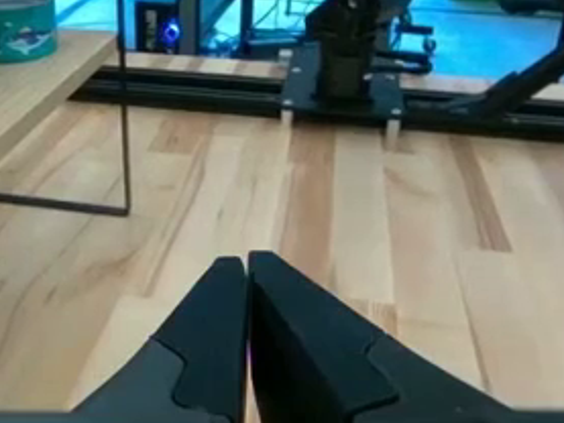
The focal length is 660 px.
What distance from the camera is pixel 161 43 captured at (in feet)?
8.21

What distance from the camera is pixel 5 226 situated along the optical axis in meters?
0.48

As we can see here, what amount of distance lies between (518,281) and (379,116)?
0.25 m

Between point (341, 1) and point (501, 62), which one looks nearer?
point (341, 1)

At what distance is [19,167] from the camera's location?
0.56 metres

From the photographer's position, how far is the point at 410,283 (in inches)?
18.31

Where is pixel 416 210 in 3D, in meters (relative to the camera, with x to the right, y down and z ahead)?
(0.105, -0.002, 0.552)

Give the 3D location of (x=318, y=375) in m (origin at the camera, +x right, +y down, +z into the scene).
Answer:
(0.003, 0.017, 0.070)

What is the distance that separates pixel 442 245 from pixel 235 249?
6.07 inches

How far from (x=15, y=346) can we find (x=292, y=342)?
0.34 metres

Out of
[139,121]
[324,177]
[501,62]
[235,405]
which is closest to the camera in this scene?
[235,405]

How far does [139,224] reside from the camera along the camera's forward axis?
49.9 cm

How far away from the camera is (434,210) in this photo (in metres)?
0.56

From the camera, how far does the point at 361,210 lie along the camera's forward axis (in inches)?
21.47

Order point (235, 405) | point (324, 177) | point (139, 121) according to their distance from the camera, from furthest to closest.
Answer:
point (139, 121), point (324, 177), point (235, 405)

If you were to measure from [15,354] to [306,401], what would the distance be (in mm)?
338

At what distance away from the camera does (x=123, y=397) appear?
0.06m

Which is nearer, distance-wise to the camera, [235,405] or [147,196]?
[235,405]

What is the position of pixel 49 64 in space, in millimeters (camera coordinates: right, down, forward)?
(-138, -88, 372)

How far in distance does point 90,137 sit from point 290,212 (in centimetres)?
22.8

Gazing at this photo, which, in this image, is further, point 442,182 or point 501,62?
point 501,62

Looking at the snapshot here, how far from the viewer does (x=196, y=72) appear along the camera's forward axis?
765 millimetres

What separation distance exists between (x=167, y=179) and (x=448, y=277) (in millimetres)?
240
